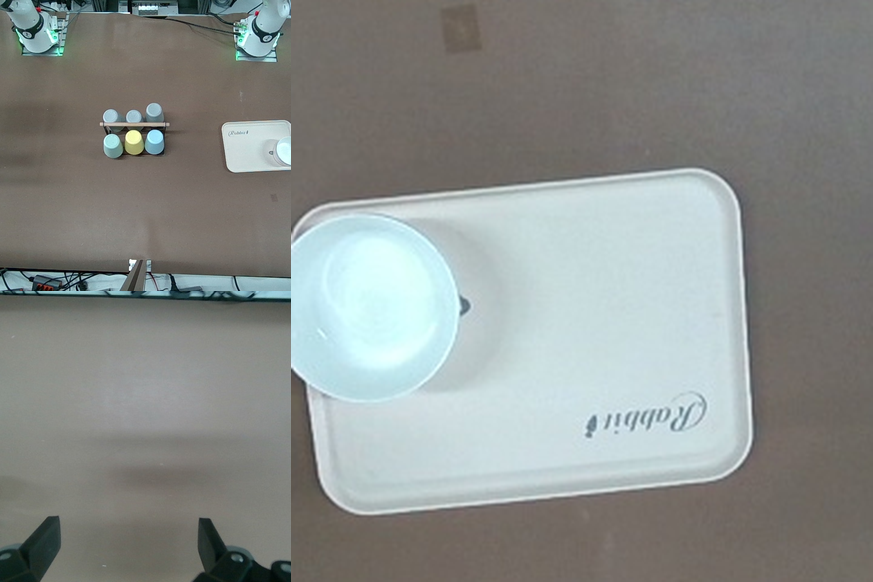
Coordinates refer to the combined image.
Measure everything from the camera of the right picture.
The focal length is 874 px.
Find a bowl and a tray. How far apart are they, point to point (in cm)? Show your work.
Bowl: at (366, 309), depth: about 58.7 cm
Tray: at (633, 315), depth: about 60.6 cm
Offset in the image plane: about 18.3 cm
Depth offset = 60.6 - 58.7 = 1.9 cm
Distance = sqrt(offset in the image plane^2 + depth offset^2) = sqrt(18.3^2 + 1.9^2) = 18.4 cm
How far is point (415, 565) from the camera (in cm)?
63.1
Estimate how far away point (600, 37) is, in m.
0.58
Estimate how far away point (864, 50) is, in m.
0.58
